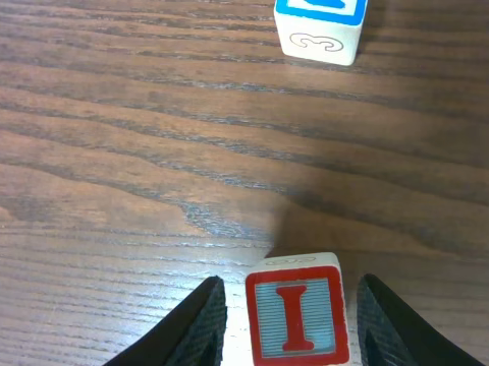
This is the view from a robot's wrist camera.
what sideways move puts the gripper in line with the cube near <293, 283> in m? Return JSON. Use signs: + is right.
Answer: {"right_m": 0.002}
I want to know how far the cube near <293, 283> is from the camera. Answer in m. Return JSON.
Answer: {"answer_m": 0.098}
